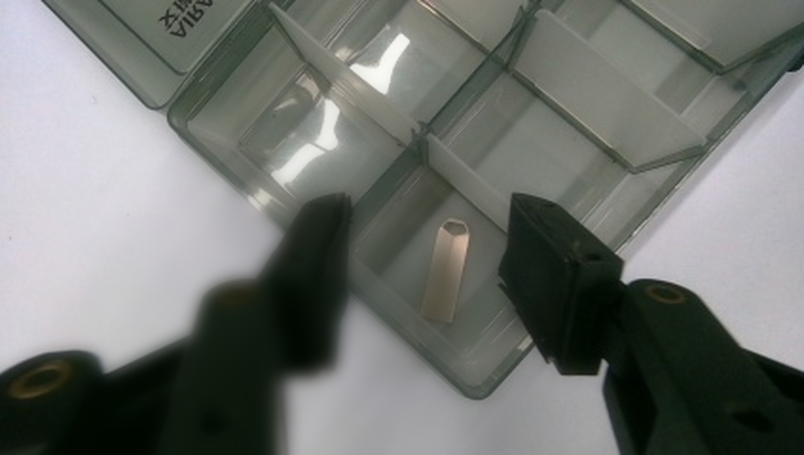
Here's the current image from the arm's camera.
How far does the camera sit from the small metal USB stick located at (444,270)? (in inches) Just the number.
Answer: 6.2
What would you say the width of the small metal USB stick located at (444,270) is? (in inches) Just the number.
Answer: 0.5
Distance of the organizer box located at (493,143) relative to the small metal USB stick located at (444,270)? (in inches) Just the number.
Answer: 2.1
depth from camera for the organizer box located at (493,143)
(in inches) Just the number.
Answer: 6.2
